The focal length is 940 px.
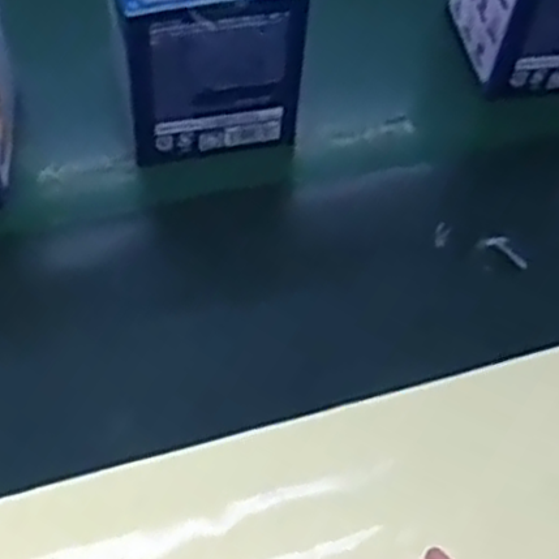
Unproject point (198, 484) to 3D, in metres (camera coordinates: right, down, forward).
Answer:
(-0.034, 0.085, 0.381)

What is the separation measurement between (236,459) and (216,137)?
169 millimetres

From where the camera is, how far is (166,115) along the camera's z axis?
1.491ft

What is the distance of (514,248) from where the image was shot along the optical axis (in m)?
0.456

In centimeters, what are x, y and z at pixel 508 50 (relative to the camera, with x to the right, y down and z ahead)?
(11.5, -11.4, 49.8)

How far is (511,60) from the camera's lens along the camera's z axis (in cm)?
50.3

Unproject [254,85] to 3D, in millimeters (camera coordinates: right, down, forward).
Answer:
(-12, -90, 452)

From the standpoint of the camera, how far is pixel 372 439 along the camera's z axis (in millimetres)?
398

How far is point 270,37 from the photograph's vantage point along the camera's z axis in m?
0.430

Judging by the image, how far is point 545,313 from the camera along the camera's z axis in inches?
17.25

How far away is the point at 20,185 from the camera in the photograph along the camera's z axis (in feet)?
1.525

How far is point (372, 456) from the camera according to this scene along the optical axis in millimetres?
396

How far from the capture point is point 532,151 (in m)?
0.490

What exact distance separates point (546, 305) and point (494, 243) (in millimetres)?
40
